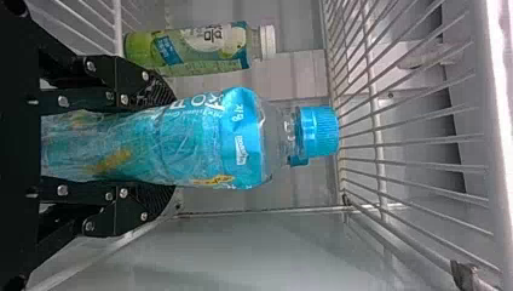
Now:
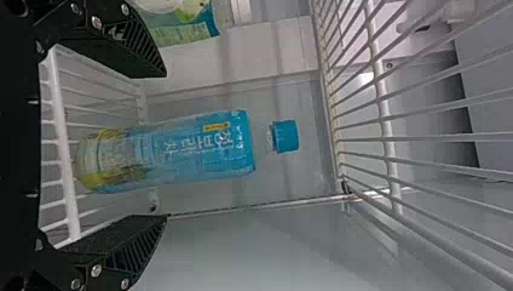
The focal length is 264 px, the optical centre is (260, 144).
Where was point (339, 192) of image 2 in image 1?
[339, 203]
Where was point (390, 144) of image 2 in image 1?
[381, 165]
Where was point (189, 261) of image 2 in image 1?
[215, 247]
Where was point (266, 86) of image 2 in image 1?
[282, 107]
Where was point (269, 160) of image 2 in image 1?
[281, 173]
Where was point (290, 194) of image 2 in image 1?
[297, 203]
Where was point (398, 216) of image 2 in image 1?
[387, 225]
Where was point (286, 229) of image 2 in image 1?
[293, 230]
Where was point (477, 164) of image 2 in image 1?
[464, 187]
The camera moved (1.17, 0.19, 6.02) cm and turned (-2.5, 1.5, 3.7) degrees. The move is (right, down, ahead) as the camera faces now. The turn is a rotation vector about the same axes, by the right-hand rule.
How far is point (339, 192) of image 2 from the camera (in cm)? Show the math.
In image 1: (339, 203)
Lens distortion: small
Corrected for the turn = (339, 203) rotated by (2.5, -1.5, -3.7) degrees = (334, 186)
Disparity in y = 186 - 192 = -6 px, too small to triangulate
Estimated depth: about 38.6 cm
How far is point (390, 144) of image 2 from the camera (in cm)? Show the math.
In image 1: (381, 165)
Lens distortion: small
Corrected for the turn = (381, 165) rotated by (2.5, -1.5, -3.7) degrees = (373, 146)
Disparity in x = 373 - 390 = -17 px
Pixels from centre = 373 - 260 = 113 px
Depth = (focal length * move right - pixels from centre * move ahead) / disparity = (264 * 1.17 - 113 * 6.02) / (-17) = (308.88 - 680.26) / (-17) = -371.38 / (-17) = 21.8 cm
